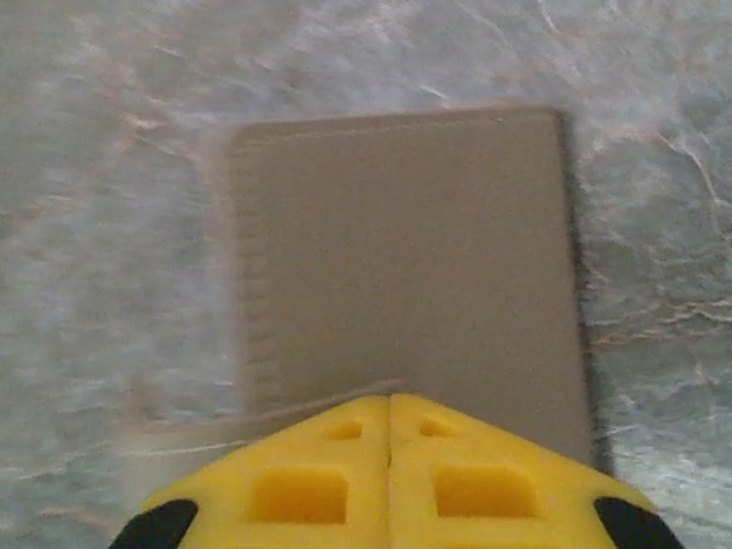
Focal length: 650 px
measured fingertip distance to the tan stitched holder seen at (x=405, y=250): 3.0 cm.
